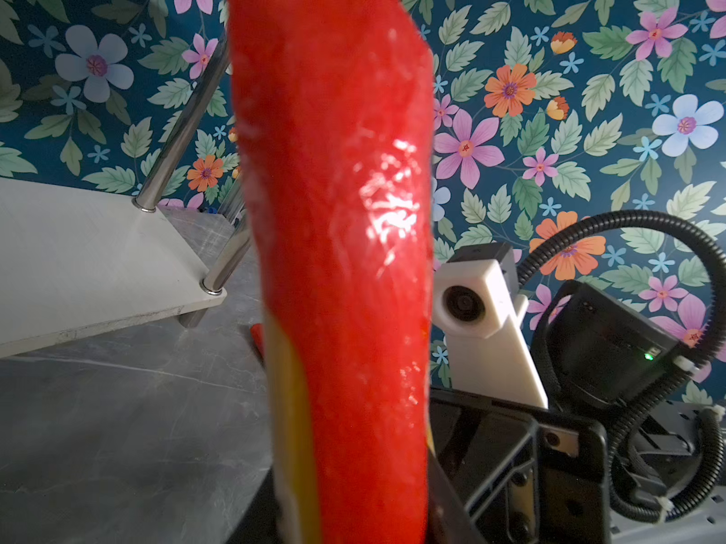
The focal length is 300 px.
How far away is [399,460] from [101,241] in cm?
42.2

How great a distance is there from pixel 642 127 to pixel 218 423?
77.2 cm

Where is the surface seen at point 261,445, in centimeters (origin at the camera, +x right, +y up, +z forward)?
(-12.4, -19.8, 36.6)

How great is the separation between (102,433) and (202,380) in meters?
0.112

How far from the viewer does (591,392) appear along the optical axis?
20.1cm

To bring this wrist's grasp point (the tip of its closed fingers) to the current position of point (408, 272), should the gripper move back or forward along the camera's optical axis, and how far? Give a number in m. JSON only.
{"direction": "back", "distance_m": 0.036}

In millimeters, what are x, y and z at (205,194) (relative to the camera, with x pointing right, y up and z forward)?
(-368, 170, 706)

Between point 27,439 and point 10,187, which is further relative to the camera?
point 10,187

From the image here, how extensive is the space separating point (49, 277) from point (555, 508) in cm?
41.2

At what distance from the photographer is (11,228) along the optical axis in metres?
0.280

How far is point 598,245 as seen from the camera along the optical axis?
560 mm

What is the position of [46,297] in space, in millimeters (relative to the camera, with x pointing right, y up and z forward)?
(-274, -21, 258)

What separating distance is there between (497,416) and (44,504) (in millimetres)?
322

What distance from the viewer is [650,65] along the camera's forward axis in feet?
1.682

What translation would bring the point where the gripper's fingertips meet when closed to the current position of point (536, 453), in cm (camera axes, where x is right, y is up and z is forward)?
(8.4, -2.8, 5.0)

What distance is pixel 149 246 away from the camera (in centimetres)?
38.7

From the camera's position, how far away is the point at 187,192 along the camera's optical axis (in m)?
0.659

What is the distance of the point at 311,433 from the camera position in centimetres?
5.6

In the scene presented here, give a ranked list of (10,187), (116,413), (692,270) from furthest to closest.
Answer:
(692,270)
(10,187)
(116,413)

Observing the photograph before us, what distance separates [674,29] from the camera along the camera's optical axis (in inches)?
19.66

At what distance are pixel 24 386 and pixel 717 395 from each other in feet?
3.124

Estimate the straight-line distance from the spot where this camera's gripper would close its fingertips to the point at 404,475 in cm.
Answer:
4.0

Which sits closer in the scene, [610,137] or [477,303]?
[477,303]

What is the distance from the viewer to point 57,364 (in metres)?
0.285

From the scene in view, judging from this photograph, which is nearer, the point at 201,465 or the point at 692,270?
the point at 201,465

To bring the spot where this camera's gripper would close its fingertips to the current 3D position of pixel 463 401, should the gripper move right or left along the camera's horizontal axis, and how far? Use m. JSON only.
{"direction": "right", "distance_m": 0.058}

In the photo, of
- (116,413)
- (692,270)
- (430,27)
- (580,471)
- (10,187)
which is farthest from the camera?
(430,27)
